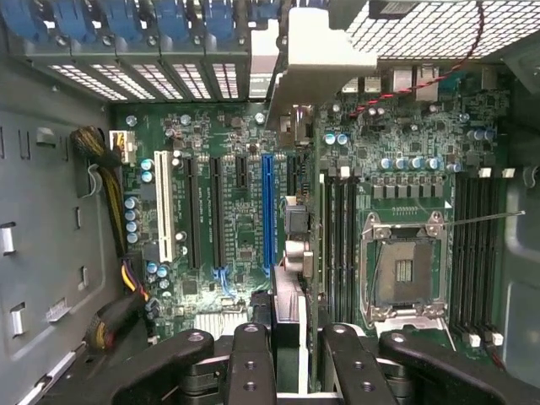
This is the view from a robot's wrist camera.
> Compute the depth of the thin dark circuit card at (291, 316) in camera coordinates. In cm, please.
11.8 cm
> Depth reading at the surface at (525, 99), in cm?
26.2 cm
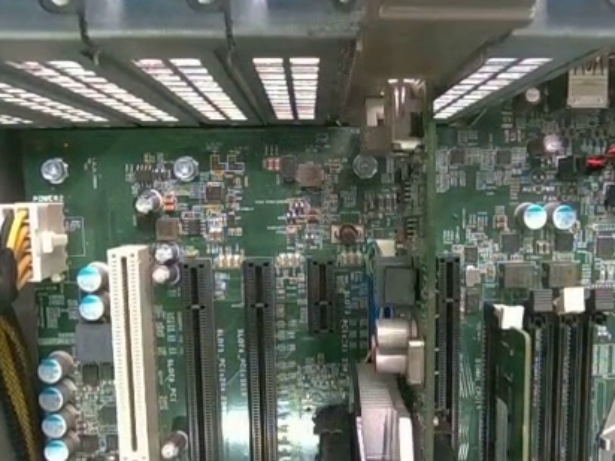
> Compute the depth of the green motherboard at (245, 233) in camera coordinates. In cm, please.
19.6 cm
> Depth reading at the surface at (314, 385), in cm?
19.8 cm
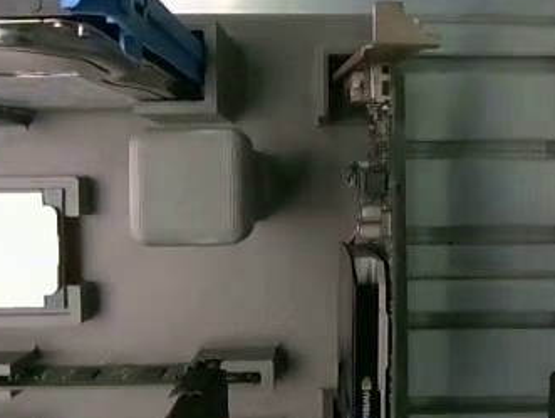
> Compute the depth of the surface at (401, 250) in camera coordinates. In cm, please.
29.6 cm
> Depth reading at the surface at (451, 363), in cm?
30.3 cm
